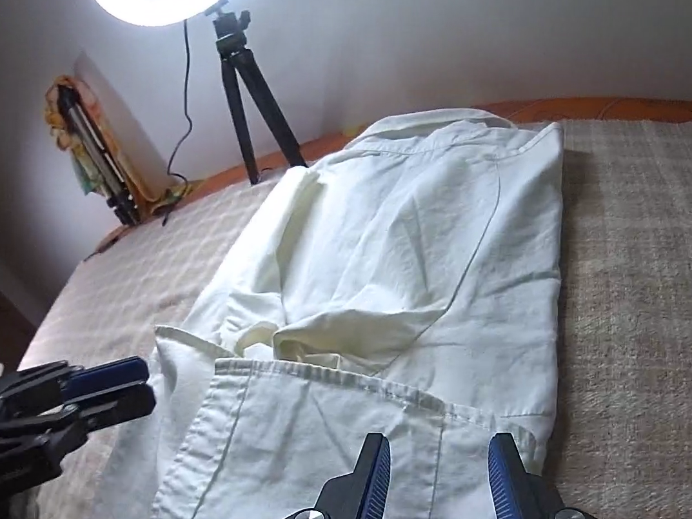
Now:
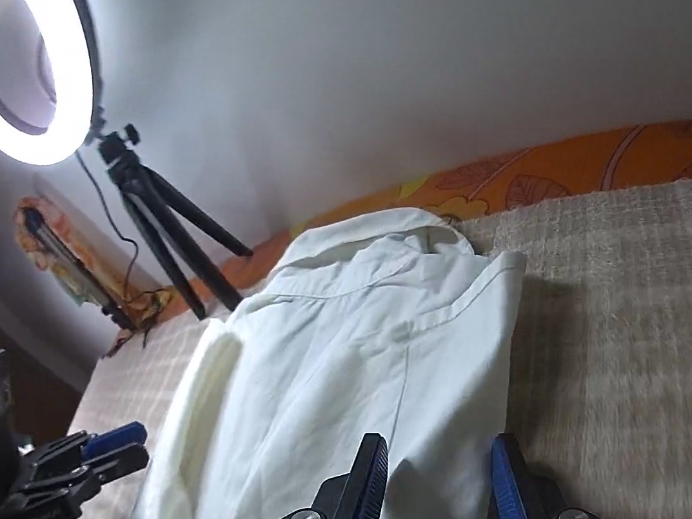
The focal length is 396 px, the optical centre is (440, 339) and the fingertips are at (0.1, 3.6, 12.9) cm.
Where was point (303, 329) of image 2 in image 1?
[393, 167]
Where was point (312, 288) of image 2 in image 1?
[397, 147]
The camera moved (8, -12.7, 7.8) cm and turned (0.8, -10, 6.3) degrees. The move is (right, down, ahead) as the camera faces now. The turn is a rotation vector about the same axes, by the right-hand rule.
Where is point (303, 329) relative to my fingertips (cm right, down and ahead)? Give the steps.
In image 1: (393, 167)
Lens distortion: too large to triangulate
Estimated depth ~ 22.5 cm
Right of the camera ~ -8.1 cm
Down from the camera ~ -0.6 cm
From the fingertips = (right, down, depth) - fingertips = (-8.1, -0.6, 22.5) - (0.1, 3.6, 12.9) = (-8.2, -4.2, 9.6) cm
Would closing now pinch that exact spot? no
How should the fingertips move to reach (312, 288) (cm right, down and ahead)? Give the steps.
In image 1: (397, 147)
Lens distortion: large, but it mostly cancels out here
With the camera's turn undone = (397, 147) rotated by (-0.8, 10, -6.3) degrees = (446, 157)
Shift in x = 446 - 312 = 134 px
Pixels from centre = 446 - 440 = 6 px
Depth = (focal length * move right - pixels from centre * move ahead) / shift = (396 * 8 - 6 * 7.8) / 134 = (3168 - 46.8) / 134 = 3121.2 / 134 = 23.3 cm
Right of the camera ~ -7.9 cm
Down from the camera ~ -3.2 cm
From the fingertips = (right, down, depth) - fingertips = (-7.9, -3.2, 23.3) - (0.1, 3.6, 12.9) = (-8.0, -6.8, 10.4) cm
Would closing now pinch that exact spot? no
